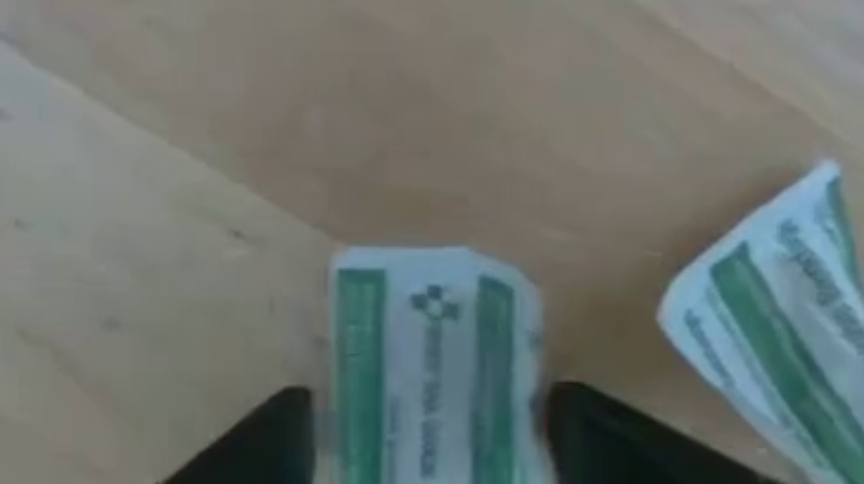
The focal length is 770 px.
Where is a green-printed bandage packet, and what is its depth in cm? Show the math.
Position in the image: (440, 480)
Opposite edges: (338, 472), (544, 472)
Span in the image = 544 - 338 = 206 px
Actual span ≈ 2.8 cm
Depth = focal length · actual span / span in the image = 770 · 2.8 / 206 = 10.5 cm
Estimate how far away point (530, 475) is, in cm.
10.6
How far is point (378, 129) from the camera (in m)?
0.095
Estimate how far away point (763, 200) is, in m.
0.100
